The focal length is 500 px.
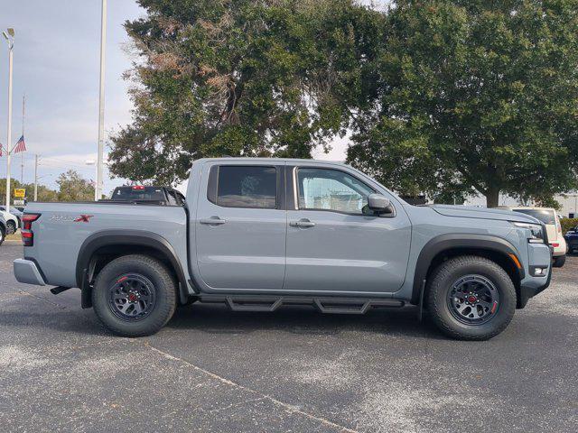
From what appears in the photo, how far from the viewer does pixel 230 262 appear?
17.2 ft

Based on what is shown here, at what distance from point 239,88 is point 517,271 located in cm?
1555

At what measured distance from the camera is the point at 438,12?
16.4 metres

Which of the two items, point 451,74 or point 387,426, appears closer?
point 387,426

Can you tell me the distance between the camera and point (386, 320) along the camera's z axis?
627 centimetres

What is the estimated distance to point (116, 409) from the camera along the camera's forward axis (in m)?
3.48

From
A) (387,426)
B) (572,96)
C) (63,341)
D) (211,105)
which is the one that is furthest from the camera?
(211,105)

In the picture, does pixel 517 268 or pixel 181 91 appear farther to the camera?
pixel 181 91

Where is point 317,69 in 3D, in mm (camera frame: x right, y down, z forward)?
(1038, -5389, 18422)

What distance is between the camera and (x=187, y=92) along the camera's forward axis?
17750mm

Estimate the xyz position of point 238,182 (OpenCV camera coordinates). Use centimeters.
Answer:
(-54, -37, 548)

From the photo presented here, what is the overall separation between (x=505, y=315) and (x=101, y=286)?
4200 mm

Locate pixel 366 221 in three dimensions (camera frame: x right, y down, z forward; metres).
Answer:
(0.80, 0.05, 5.24)

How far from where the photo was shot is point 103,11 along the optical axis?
18.2 metres

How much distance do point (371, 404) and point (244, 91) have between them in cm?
1628

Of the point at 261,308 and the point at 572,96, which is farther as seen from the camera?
the point at 572,96

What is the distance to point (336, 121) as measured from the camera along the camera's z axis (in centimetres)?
1791

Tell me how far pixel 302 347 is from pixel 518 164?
15.1 m

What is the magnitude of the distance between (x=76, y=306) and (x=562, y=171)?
56.8ft

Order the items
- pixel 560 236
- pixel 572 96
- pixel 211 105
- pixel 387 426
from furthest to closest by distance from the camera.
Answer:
1. pixel 211 105
2. pixel 572 96
3. pixel 560 236
4. pixel 387 426

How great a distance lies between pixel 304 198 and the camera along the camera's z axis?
5.40 m

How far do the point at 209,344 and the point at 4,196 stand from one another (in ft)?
280

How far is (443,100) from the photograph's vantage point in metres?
17.2
